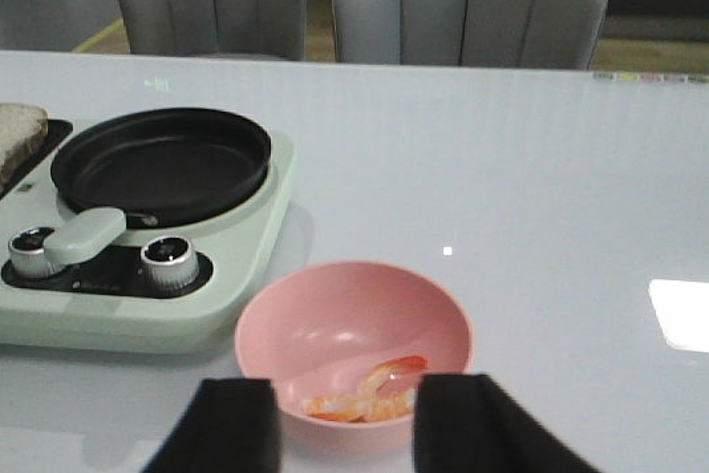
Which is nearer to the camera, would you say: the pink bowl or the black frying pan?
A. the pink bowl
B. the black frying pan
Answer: A
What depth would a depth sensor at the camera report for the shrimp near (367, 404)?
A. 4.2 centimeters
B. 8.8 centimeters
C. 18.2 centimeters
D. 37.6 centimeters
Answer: D
